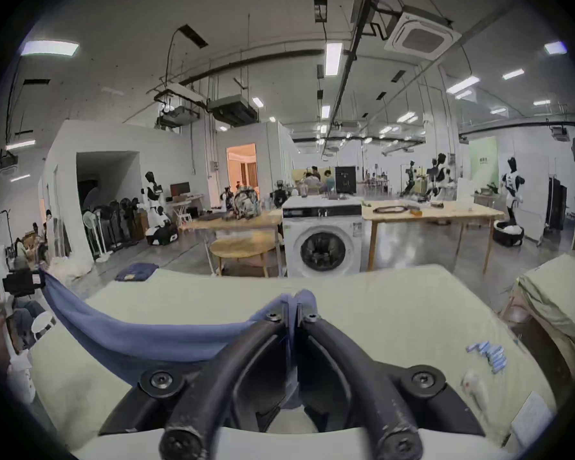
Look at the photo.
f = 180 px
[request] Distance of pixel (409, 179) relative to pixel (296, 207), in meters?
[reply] 5.952 m
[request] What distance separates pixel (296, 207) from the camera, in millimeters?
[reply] 1294 mm
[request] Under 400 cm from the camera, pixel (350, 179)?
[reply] No
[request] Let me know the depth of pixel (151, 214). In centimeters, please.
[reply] 328.5 cm
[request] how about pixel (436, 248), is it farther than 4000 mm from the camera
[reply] No
